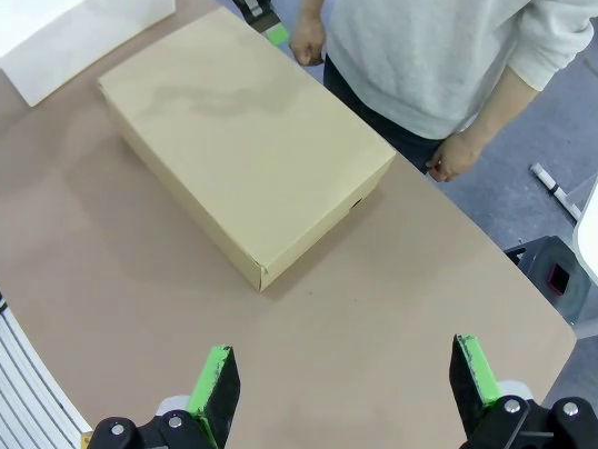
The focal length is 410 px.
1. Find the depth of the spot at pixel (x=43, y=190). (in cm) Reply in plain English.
From the lens, the spot at pixel (x=43, y=190) is about 52.7 centimetres away.
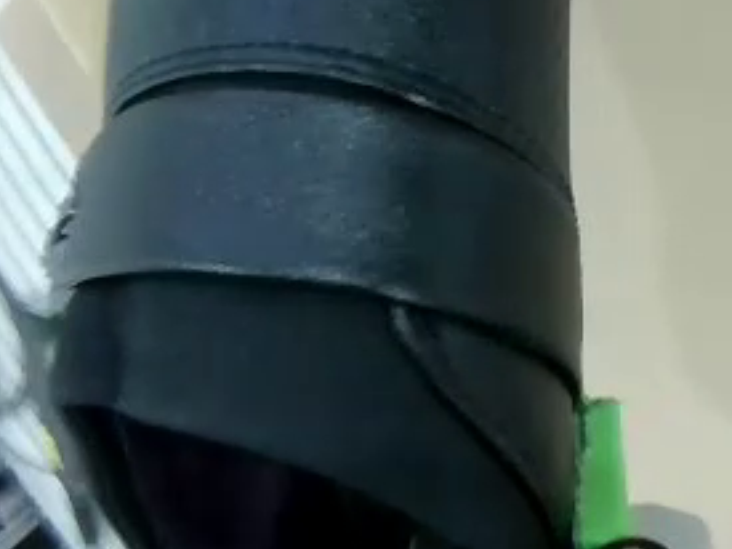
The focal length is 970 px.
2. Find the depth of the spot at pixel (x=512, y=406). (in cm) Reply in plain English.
From the lens, the spot at pixel (x=512, y=406) is about 9.5 centimetres away.
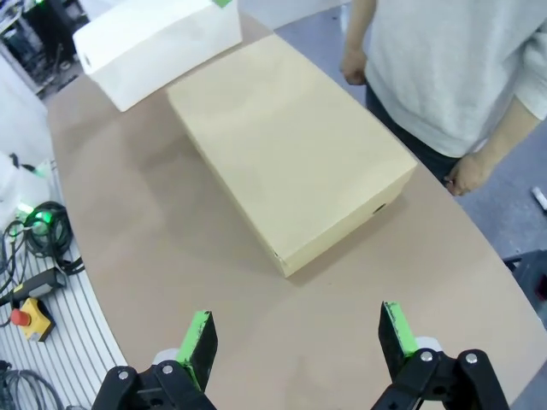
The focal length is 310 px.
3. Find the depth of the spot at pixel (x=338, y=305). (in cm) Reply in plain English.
From the lens, the spot at pixel (x=338, y=305) is about 40.4 centimetres away.
